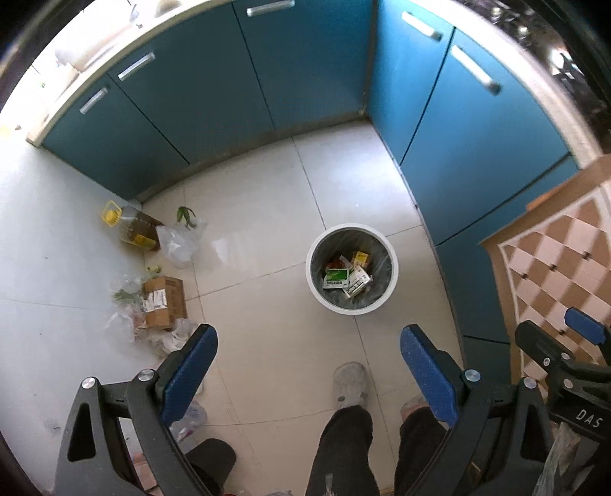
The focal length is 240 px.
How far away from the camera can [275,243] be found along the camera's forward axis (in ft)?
2.767

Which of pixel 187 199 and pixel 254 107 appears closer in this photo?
pixel 254 107

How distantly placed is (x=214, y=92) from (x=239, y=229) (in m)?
0.530

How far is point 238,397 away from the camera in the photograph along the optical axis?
73.4cm

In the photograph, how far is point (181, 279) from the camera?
85.4 centimetres

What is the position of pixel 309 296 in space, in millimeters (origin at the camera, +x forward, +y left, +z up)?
(786, -22, -136)

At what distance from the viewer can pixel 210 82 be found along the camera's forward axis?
52.2cm

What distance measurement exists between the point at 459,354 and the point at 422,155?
28.63 inches

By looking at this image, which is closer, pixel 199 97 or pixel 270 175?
pixel 199 97

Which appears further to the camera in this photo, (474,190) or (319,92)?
(319,92)

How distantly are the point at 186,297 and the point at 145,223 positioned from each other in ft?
1.140

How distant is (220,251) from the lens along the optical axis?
34.00 inches

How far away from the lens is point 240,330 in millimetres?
788

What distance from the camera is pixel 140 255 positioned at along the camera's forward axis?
87.6 cm

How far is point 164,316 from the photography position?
68.8 centimetres

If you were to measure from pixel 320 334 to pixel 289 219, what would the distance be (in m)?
0.432

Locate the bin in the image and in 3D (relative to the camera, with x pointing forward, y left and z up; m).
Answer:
(317, 291), at (0.556, -0.033, -0.085)

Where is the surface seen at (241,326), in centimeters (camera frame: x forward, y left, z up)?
(79.1, 22.7, -25.5)
